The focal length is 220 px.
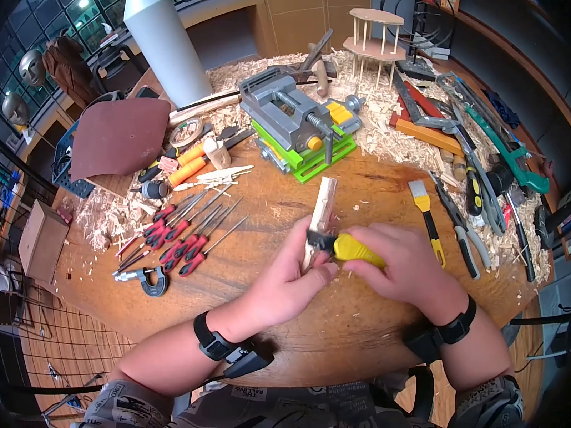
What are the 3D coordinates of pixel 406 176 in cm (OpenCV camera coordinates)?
(21.6, -6.4, 34.6)

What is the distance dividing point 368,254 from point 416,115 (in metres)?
0.317

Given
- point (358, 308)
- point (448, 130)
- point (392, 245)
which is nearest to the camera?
point (392, 245)

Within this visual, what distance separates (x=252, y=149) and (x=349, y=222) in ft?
0.745

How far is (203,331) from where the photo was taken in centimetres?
22.0

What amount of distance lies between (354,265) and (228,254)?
19.3 centimetres

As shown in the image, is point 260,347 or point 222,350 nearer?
point 222,350

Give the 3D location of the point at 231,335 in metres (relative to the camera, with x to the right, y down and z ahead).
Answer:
(-0.058, 0.136, 0.214)

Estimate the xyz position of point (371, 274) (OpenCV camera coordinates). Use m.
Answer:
(0.096, 0.067, 0.225)

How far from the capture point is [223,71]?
53.4 centimetres

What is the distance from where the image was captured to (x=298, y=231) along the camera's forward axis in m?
0.238

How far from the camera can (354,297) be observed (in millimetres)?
284

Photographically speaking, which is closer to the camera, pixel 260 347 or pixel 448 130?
pixel 260 347

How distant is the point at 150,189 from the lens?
0.364m

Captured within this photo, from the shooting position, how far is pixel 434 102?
38.1 centimetres

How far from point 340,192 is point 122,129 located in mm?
461

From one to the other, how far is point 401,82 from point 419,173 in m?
0.261

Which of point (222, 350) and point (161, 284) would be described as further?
point (161, 284)

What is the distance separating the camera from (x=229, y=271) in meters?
0.318

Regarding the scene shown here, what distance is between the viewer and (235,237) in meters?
0.340

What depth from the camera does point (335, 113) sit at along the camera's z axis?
362 mm

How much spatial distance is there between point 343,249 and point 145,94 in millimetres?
588

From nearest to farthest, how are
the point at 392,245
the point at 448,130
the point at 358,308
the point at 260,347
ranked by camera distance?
the point at 392,245
the point at 260,347
the point at 358,308
the point at 448,130
